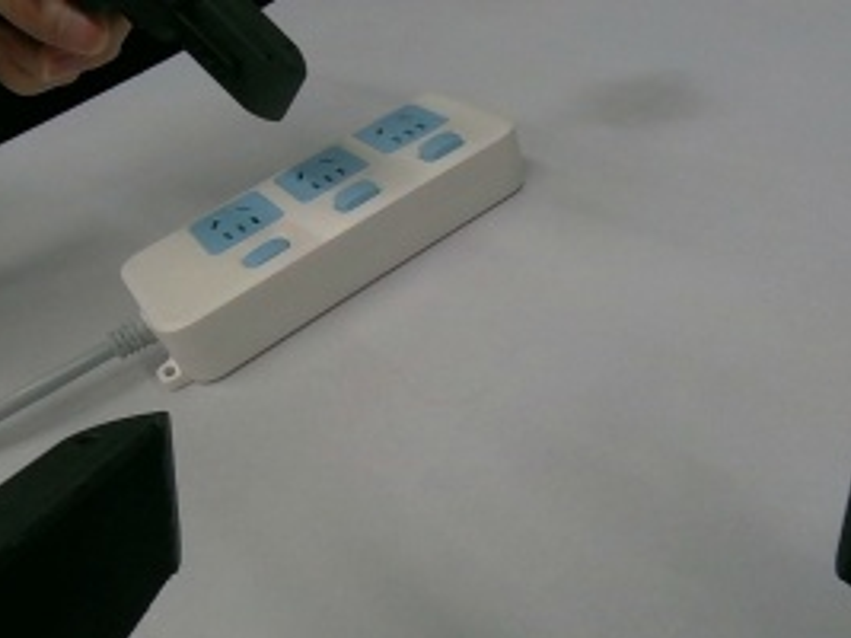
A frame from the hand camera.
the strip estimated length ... 16.1 centimetres
